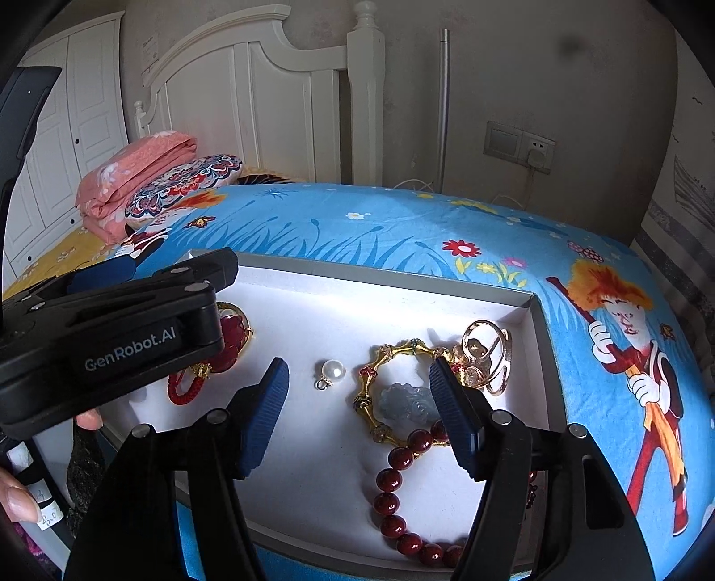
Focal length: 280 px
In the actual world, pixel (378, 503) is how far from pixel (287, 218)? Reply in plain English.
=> Roughly 30.6 centimeters in a straight line.
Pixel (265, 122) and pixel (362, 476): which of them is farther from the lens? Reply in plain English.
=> I'd go with pixel (265, 122).
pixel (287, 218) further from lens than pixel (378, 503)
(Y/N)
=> Y
